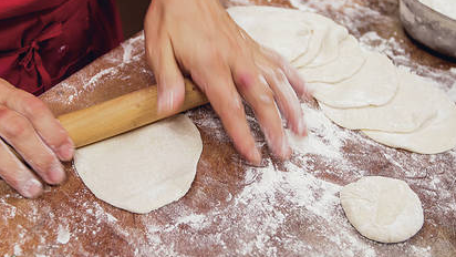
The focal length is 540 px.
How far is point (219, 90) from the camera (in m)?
0.506
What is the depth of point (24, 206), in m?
0.474
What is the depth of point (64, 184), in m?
0.492
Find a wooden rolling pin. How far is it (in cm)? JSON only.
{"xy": [92, 124], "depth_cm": 50.6}
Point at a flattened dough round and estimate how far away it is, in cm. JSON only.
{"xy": [143, 165], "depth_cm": 51.3}
